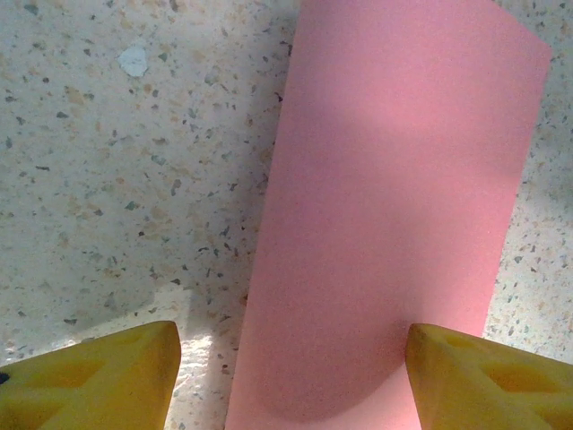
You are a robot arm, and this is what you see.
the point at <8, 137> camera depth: 0.090 m.
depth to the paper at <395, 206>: 0.087 m.
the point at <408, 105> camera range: 0.085 m.
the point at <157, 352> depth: 0.081 m.
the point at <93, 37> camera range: 0.093 m.
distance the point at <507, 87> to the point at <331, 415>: 0.103 m.
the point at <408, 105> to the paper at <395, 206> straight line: 0.025 m.
